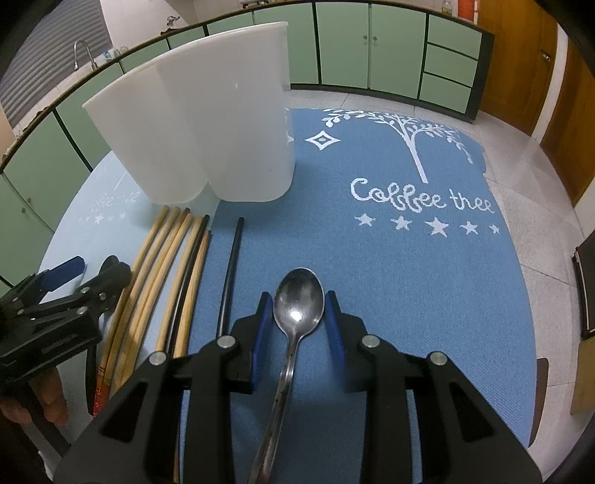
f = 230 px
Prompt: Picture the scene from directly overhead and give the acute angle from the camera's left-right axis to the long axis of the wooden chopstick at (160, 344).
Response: approx. 83 deg

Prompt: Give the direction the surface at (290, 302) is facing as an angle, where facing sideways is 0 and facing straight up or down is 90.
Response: approx. 85 deg

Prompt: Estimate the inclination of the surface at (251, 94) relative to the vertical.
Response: approx. 5 deg

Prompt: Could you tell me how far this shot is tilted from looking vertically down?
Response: approx. 32 deg

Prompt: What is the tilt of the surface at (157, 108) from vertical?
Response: approx. 10 deg

